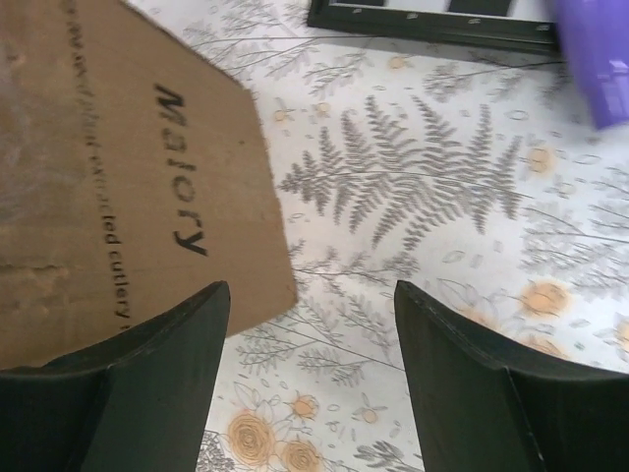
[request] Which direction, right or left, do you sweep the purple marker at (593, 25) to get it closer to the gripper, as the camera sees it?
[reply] Left
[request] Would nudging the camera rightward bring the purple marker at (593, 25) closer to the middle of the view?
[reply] Yes
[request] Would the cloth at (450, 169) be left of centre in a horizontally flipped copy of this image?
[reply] Yes
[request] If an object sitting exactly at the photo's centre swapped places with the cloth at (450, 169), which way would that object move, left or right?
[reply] Right
